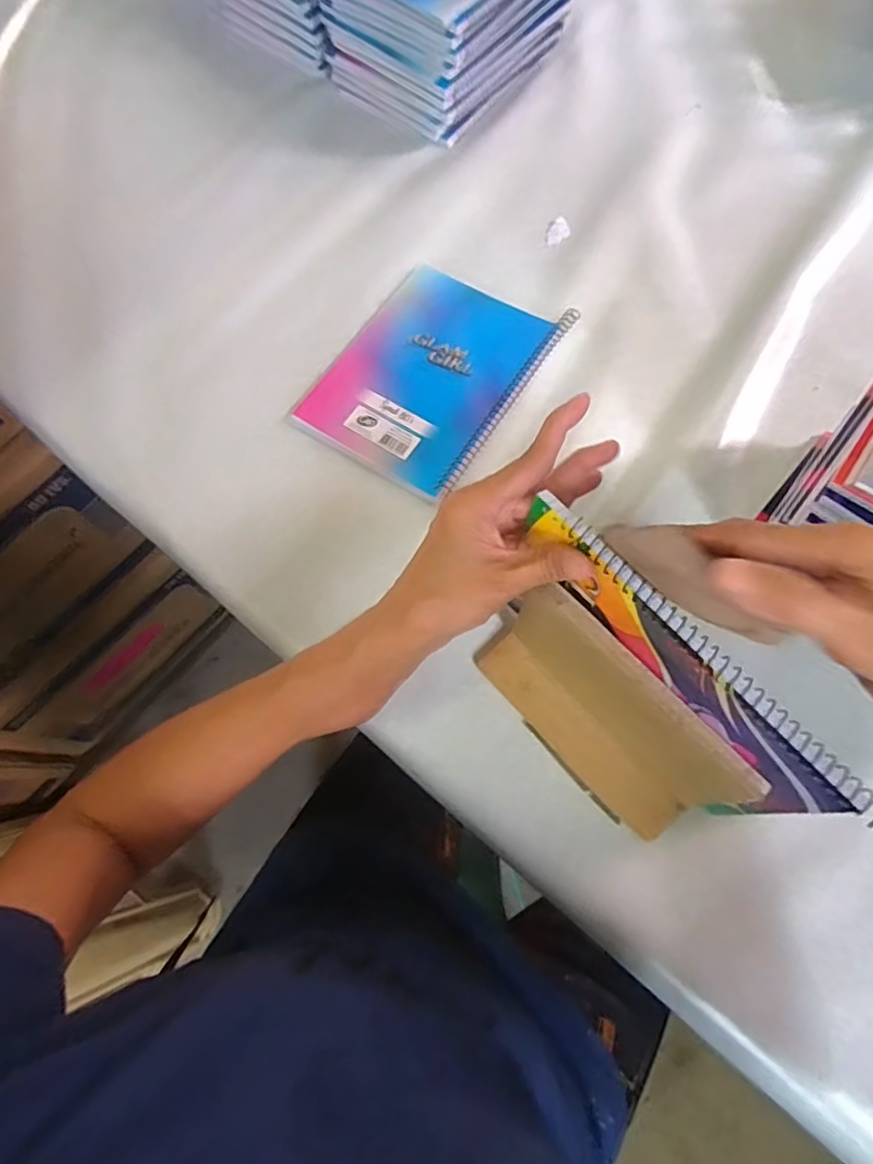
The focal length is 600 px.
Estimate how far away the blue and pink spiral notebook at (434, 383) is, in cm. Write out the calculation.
Opposite edges: (290, 416), (577, 314)
Physical size ~ 26.0 cm
Size in pixels = sqrt((577 - 290)**2 + (416 - 314)**2) = 305 px
Depth = focal length * physical size / size in pixels = 600 * 26.0 / 305 = 51.1 cm
